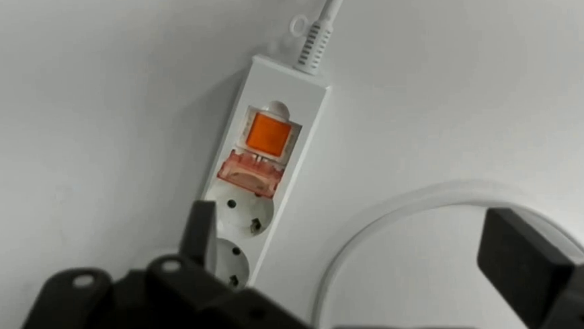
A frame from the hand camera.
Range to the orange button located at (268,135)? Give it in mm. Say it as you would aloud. Two hundred ninety-two millimetres
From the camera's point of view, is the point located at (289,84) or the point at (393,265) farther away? The point at (393,265)
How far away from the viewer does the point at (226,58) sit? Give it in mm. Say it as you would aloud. Three hundred eleven millimetres
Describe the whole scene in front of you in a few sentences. A white power strip lies at an angle on a plain white surface, with a white cable coming out of its upper end and a length of white cable curving across the lower right. The strip has an orange switch, a reddish see-through cover and round sockets. Your black gripper parts reach in from the bottom left and the right, hiding the strip's lower end.
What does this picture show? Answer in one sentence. A white power strip with an orange switch and a reddish see-through cover lies on a white surface, with black gripper parts at the edges of the view.
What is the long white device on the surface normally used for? It is used to plug several electrical devices into one power supply.
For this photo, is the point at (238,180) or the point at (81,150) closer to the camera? The point at (238,180)
